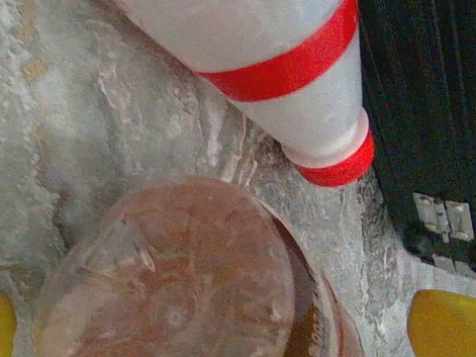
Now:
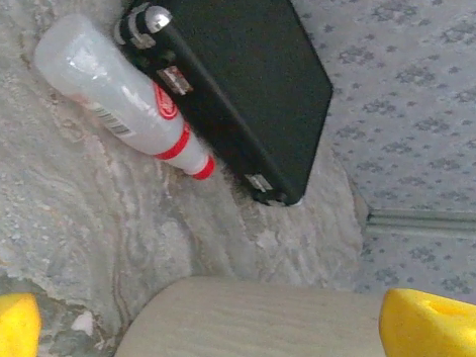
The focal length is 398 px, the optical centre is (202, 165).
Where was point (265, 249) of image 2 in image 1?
[386, 338]
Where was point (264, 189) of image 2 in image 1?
[447, 236]
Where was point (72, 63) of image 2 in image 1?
out of view
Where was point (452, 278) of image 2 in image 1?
out of view
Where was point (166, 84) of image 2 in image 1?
out of view
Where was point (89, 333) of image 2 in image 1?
out of view
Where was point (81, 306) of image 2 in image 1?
out of view
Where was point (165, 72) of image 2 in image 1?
out of view
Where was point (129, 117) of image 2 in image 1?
out of view
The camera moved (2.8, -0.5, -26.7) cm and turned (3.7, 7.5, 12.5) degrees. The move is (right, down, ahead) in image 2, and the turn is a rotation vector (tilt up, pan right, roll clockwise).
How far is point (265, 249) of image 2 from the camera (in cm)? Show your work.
Same point in image 1: (386, 338)
Lens distortion: small
Corrected for the turn = (386, 338) rotated by (-3.7, -7.5, -12.5) degrees = (364, 321)
Shift in x = 364 - 265 = 99 px
Pixels from centre = 364 - 202 = 162 px
Depth = (focal length * move right - pixels from centre * move ahead) / shift = (398 * 2.8 - 162 * (-26.7)) / 99 = (1114.4 - (-4325.4)) / 99 = 5439.8 / 99 = 54.9 cm
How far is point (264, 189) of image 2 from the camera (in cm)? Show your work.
Same point in image 1: (447, 236)
Lens distortion: small
Corrected for the turn = (447, 236) rotated by (-3.7, -7.5, -12.5) degrees = (394, 210)
Shift in x = 394 - 264 = 130 px
Pixels from centre = 394 - 202 = 192 px
Depth = (focal length * move right - pixels from centre * move ahead) / shift = (398 * 2.8 - 192 * (-26.7)) / 130 = (1114.4 - (-5126.4)) / 130 = 6240.8 / 130 = 48.0 cm
